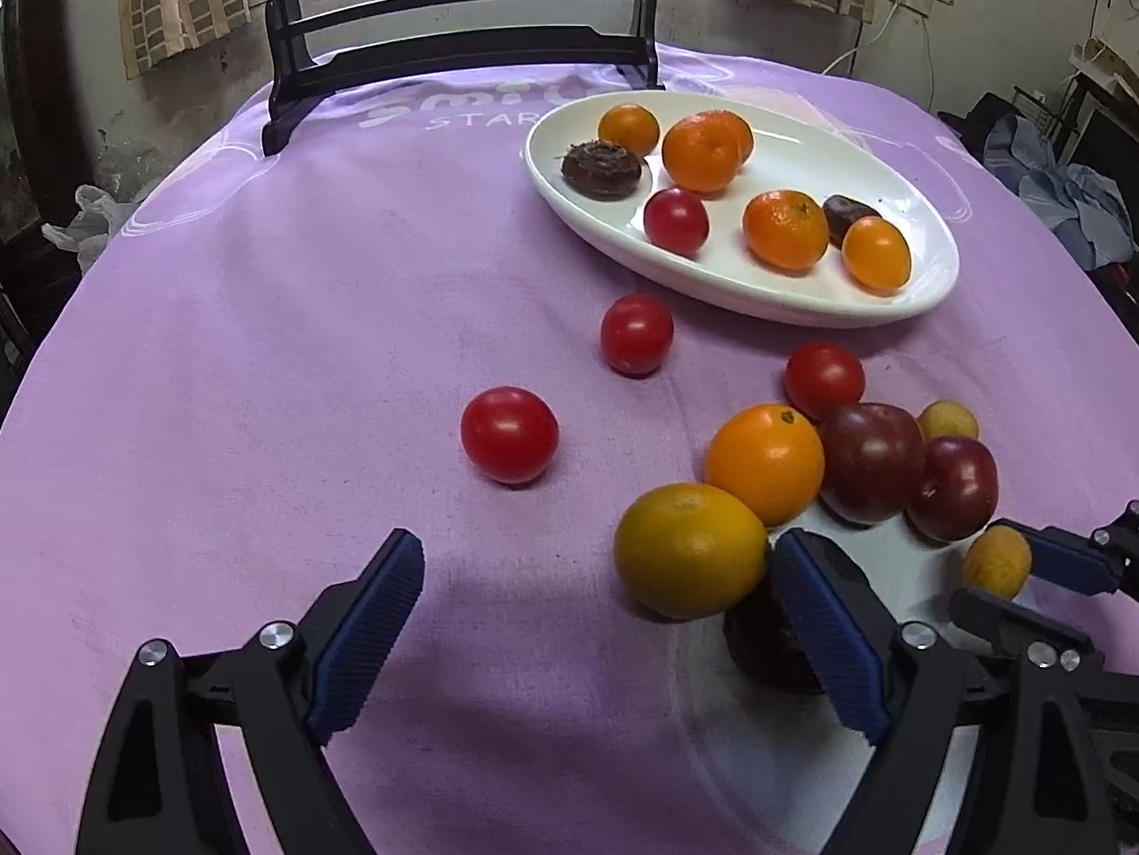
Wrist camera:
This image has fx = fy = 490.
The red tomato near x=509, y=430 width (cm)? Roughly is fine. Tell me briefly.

Close to 3 centimetres.

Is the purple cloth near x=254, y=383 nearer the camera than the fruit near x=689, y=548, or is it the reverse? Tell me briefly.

The fruit is closer.

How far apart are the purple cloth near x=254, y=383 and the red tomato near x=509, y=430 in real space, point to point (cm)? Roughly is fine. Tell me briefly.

Approximately 12 centimetres.

